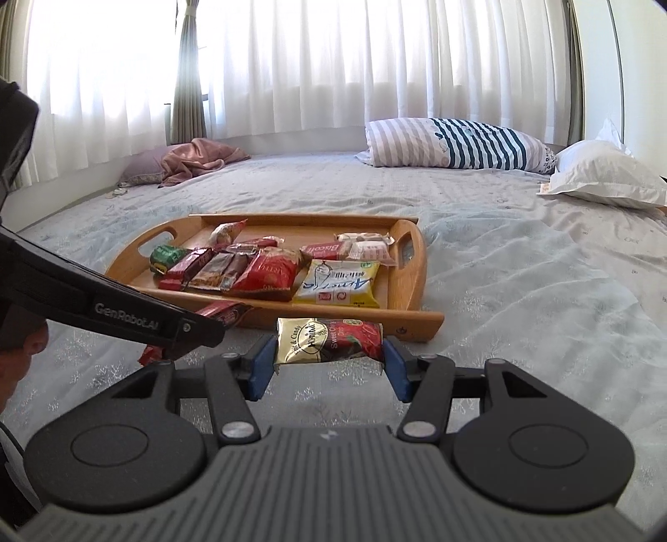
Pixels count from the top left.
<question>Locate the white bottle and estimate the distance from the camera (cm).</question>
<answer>This photo doesn't show any white bottle.</answer>
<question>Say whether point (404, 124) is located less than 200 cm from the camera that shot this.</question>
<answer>Yes.</answer>
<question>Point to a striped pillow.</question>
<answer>(455, 144)</answer>
